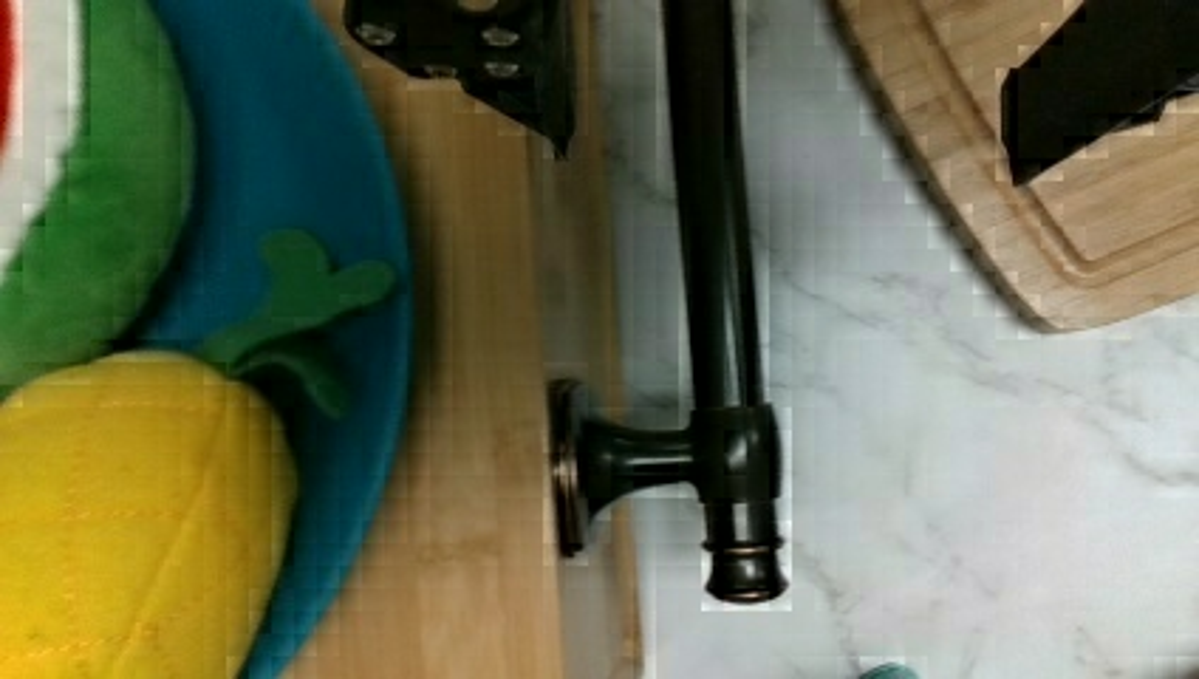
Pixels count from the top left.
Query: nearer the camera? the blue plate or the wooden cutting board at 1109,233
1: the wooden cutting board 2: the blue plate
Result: 2: the blue plate
